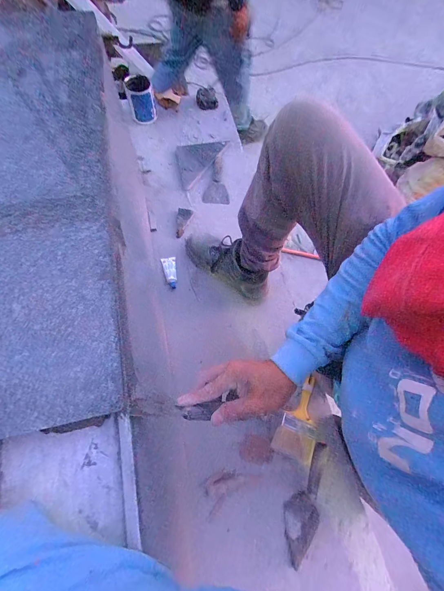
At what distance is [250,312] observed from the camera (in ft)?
2.83

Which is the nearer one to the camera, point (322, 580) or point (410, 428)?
point (410, 428)

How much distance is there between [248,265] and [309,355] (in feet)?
1.31

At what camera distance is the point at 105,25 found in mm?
1935

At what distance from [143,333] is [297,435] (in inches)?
19.39

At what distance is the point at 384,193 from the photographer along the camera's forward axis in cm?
47.4

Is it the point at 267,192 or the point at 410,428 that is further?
the point at 267,192

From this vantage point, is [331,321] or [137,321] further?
[137,321]

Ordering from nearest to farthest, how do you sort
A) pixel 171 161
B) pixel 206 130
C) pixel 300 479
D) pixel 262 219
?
pixel 262 219 < pixel 300 479 < pixel 171 161 < pixel 206 130

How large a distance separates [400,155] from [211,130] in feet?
5.92

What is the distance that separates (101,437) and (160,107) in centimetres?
128.4

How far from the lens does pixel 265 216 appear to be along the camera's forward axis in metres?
0.59

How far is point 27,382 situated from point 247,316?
0.64 metres

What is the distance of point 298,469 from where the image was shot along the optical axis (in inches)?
27.36

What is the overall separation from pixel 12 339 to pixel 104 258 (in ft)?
0.47

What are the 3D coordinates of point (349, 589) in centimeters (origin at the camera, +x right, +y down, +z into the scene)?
(31.4, 72.2, 65.1)

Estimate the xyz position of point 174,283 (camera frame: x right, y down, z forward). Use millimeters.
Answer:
(-150, -40, 841)

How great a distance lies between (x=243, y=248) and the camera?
0.68 m

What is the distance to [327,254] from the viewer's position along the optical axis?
0.56m

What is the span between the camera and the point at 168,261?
0.89 m

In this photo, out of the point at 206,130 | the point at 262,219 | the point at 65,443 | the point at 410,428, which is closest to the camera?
the point at 410,428

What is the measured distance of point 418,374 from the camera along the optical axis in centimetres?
23.9

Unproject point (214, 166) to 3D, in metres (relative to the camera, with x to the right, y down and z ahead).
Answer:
(-0.028, -0.512, 1.053)
